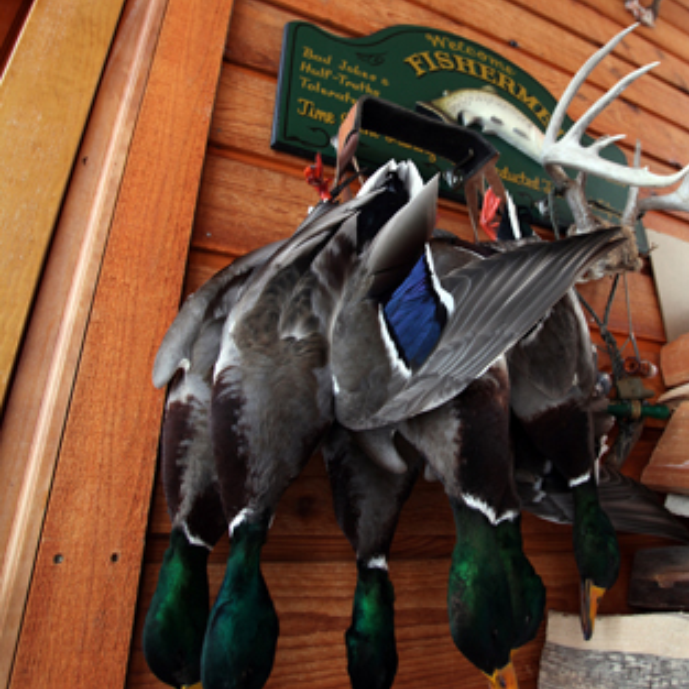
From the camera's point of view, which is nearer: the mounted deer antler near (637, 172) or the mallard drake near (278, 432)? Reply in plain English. The mallard drake is in front.
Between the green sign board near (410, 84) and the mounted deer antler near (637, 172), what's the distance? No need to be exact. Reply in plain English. Just about 14 inches.
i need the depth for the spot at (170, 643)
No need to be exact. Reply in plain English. Roughly 20 inches.
